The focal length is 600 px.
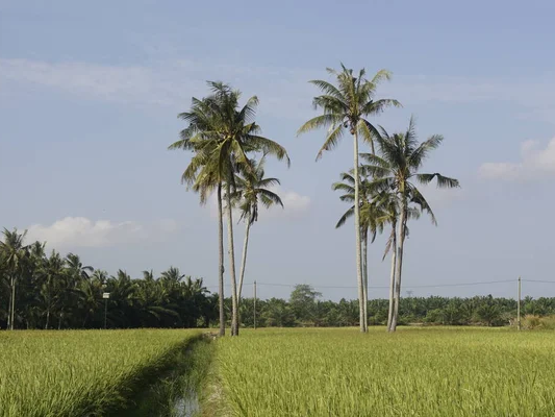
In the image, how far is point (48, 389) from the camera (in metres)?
8.33

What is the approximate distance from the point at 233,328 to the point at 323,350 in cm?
1909

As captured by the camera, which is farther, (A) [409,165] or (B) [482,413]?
(A) [409,165]

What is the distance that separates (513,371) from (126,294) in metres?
61.1

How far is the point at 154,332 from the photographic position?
36.5 m

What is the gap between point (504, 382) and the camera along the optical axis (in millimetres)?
8989

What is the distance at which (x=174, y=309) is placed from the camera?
70630mm

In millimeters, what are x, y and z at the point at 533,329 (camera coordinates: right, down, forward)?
(18926, 8963, 44952)

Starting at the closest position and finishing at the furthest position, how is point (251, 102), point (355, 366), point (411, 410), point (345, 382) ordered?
point (411, 410)
point (345, 382)
point (355, 366)
point (251, 102)

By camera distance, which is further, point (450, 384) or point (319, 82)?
point (319, 82)

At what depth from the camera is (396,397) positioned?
7306mm

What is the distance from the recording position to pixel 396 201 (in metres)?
40.1

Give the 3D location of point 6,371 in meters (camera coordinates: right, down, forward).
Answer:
(-4.82, 2.90, 10.63)

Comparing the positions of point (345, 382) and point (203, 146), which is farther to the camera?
point (203, 146)

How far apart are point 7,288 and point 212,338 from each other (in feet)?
116

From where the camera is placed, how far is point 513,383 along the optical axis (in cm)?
898

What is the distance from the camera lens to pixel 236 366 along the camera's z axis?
41.5 feet

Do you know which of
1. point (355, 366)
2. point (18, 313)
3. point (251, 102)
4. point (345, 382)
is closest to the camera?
point (345, 382)

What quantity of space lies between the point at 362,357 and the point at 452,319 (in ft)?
230

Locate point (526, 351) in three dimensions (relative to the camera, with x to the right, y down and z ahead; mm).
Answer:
(6968, 4009, 17030)

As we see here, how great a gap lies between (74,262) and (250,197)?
3626 cm

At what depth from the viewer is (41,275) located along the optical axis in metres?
63.7

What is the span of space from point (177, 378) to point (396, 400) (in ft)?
32.5
